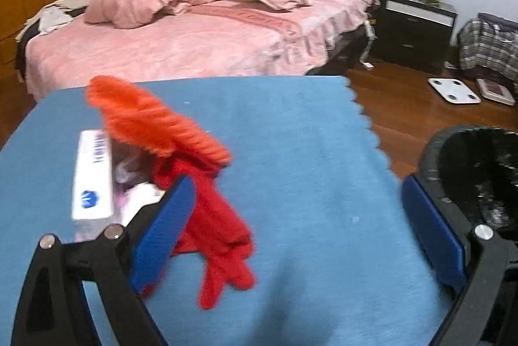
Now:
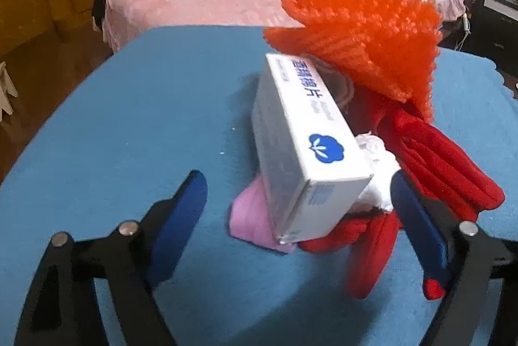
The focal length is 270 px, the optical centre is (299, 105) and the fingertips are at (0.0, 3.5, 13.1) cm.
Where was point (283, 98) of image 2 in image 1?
[78, 165]
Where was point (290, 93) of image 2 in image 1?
[83, 161]
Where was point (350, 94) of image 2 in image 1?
[137, 153]
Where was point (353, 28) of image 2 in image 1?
[111, 114]
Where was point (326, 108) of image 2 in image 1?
[100, 170]
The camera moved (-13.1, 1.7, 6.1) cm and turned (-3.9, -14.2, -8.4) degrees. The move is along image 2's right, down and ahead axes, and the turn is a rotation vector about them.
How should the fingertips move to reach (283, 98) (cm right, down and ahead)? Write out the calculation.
In image 1: (78, 165)
Lens distortion: too large to triangulate
Estimated depth: about 13.9 cm
Right of the camera = (x - centre x) * depth / focal length = (283 - 299) * 13.9 / 270 = -0.8 cm
Down from the camera = (y - centre y) * depth / focal length = (98 - 105) * 13.9 / 270 = -0.4 cm
From the fingertips = (right, down, depth) - fingertips = (-0.8, -0.4, 13.9) - (0.0, 3.5, 13.1) = (-0.8, -3.9, 0.8) cm
Would the fingertips close on that exact spot? no
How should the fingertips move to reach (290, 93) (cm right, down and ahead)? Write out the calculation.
In image 1: (83, 161)
Lens distortion: too large to triangulate
Estimated depth: about 14.3 cm
Right of the camera = (x - centre x) * depth / focal length = (290 - 299) * 14.3 / 270 = -0.5 cm
Down from the camera = (y - centre y) * depth / focal length = (93 - 105) * 14.3 / 270 = -0.6 cm
From the fingertips = (right, down, depth) - fingertips = (-0.5, -0.6, 14.3) - (0.0, 3.5, 13.1) = (-0.5, -4.1, 1.2) cm
Would the fingertips close on that exact spot? no
